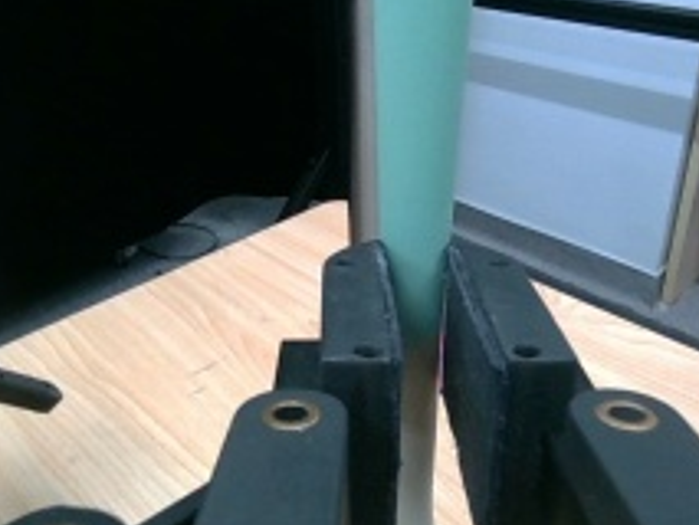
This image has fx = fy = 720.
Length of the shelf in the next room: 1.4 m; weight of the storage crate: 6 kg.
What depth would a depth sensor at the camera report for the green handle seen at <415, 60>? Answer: about 0.08 m
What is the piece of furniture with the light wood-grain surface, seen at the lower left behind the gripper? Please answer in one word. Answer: Table
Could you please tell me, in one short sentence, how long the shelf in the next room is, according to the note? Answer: The shelf in the next room is 1.4 m long.
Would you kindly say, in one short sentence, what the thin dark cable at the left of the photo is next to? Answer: The thin dark cable is next to the wooden table.
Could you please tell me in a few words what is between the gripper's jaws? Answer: A green, rod-like object
